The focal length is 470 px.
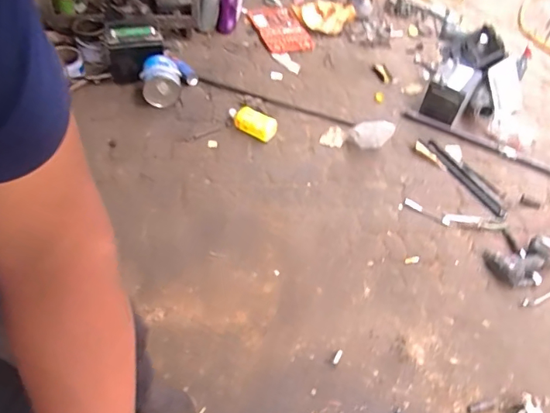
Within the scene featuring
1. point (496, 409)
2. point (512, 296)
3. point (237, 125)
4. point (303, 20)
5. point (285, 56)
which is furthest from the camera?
point (303, 20)

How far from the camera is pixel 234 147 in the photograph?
1.965m

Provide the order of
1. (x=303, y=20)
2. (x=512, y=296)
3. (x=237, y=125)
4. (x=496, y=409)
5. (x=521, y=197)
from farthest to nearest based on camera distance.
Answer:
(x=303, y=20), (x=237, y=125), (x=521, y=197), (x=512, y=296), (x=496, y=409)

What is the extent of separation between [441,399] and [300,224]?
743 mm

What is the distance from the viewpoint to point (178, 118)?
2072mm

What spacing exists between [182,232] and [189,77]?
2.869 feet

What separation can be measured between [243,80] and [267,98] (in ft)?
0.560

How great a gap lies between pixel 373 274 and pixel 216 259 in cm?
53.4

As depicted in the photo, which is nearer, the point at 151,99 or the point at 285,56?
the point at 151,99

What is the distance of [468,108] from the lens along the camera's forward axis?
2.105 meters

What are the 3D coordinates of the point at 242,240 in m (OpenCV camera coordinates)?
(-0.116, 0.119, 1.667)

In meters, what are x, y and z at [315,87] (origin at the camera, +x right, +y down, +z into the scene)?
(0.201, -0.592, 2.330)

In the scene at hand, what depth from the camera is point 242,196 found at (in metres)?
1.801

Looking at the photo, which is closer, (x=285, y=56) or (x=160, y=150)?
(x=160, y=150)

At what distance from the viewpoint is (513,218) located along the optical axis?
5.828 ft

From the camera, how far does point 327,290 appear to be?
1.553 m

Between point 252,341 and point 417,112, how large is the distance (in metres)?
1.344

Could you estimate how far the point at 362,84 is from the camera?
7.819 ft

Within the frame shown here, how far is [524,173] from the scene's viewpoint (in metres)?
1.897

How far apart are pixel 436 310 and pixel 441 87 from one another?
100.7cm

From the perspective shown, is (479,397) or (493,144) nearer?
(479,397)

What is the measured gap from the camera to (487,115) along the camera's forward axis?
6.830ft

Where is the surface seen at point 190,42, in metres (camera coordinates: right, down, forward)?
(-0.443, -0.859, 2.460)
